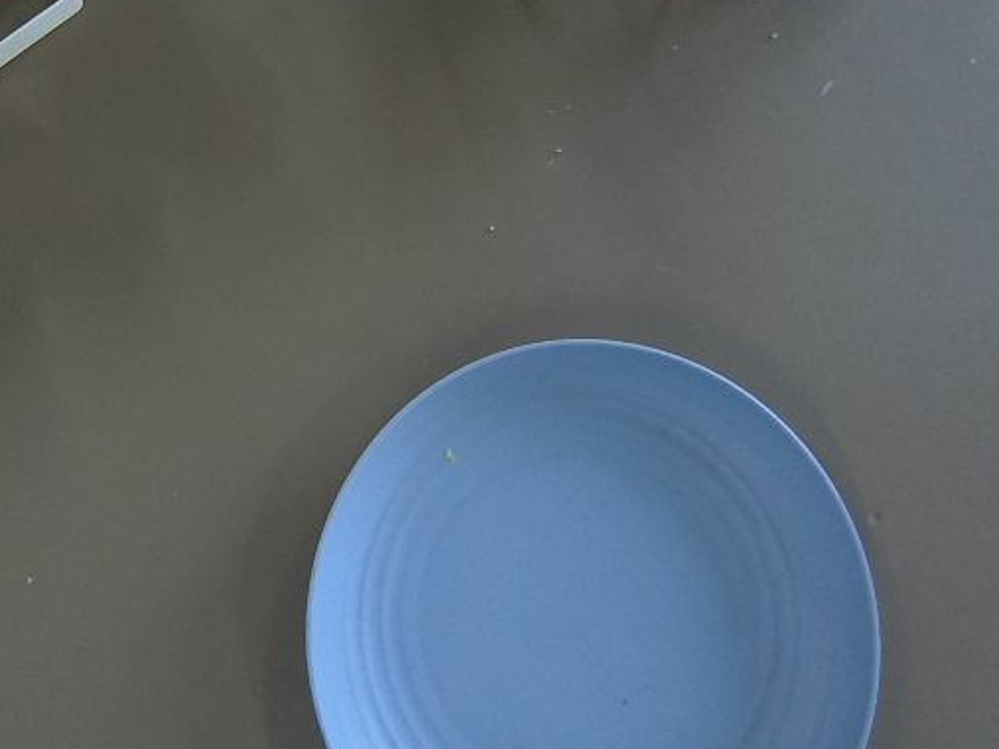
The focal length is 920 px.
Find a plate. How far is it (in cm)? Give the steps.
Location: (584, 554)
Endpoints: (318, 550), (862, 550)
Apparent size = 862 − 318 = 544 px
Real size ≈ 22.0 cm
Distance from the camera = focal length × real size ÷ apparent size = 920 × 22.0 ÷ 544 = 37.2 cm
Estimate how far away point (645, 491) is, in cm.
39.2
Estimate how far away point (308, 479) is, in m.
0.395
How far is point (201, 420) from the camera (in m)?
0.397
